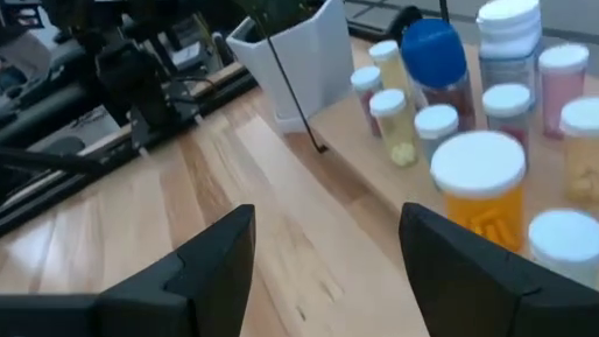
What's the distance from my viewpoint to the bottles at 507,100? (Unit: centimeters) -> 23.1 cm
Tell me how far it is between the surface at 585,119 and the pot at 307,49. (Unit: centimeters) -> 28.0 cm
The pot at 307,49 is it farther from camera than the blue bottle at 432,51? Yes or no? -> yes
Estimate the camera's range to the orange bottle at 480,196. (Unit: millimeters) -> 188 mm
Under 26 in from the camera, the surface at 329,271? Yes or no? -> yes
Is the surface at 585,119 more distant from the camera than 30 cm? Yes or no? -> no
